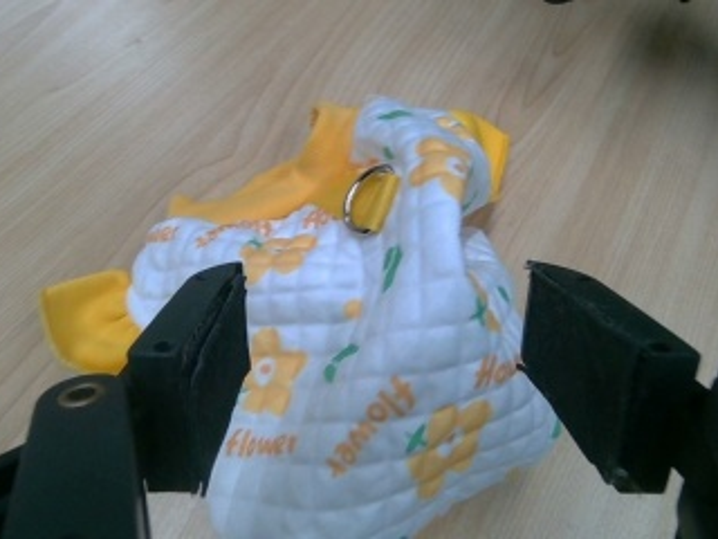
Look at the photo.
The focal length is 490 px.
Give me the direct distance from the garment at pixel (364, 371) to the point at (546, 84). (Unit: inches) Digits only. 8.9
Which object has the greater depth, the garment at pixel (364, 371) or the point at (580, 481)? point at (580, 481)
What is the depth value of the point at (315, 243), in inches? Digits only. 7.4
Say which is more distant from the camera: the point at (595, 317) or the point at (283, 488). point at (283, 488)
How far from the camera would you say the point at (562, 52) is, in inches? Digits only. 11.9
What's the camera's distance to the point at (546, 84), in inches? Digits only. 11.4
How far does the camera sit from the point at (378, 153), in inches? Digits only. 7.8
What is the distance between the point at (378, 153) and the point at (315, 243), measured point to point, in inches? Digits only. 1.8
